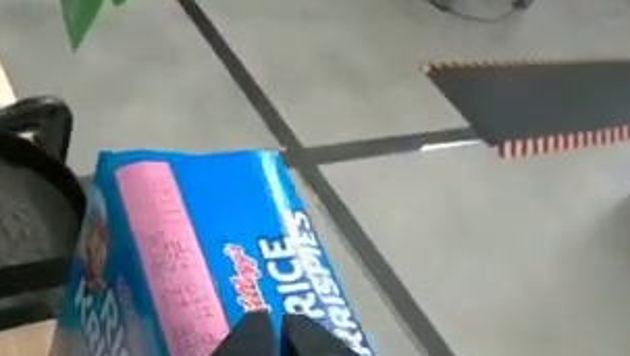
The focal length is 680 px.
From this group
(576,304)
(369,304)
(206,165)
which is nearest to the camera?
(206,165)

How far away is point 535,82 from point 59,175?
2.739m

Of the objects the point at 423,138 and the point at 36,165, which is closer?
the point at 36,165

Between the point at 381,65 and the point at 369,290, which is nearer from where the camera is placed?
the point at 369,290

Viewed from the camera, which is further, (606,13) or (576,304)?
(606,13)

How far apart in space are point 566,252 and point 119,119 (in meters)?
1.370

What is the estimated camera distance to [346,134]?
2117 millimetres

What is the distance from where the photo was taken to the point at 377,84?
240.3cm

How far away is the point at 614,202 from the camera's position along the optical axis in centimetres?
244.3

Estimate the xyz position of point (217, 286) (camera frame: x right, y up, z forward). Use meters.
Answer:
(-0.017, -0.019, 0.117)

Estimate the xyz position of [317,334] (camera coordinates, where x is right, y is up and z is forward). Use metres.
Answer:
(0.000, -0.022, 0.095)

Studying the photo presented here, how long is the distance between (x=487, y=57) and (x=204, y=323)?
2896 millimetres

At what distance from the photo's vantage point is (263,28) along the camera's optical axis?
238.7 cm

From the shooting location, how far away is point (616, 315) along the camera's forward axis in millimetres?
2003

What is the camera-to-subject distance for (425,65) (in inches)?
103.72

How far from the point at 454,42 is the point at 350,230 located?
1.318 meters

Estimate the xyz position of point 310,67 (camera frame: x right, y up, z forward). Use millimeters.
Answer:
(-22, 364, 2319)

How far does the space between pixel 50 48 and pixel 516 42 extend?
2.009 metres

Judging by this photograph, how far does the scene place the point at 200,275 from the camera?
118 millimetres

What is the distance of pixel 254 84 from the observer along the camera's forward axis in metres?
2.134

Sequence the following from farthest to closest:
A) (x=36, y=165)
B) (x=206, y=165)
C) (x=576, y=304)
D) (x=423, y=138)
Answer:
(x=423, y=138) > (x=576, y=304) > (x=36, y=165) > (x=206, y=165)

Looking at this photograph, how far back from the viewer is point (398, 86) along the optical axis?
244.1cm

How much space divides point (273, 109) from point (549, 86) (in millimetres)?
1353
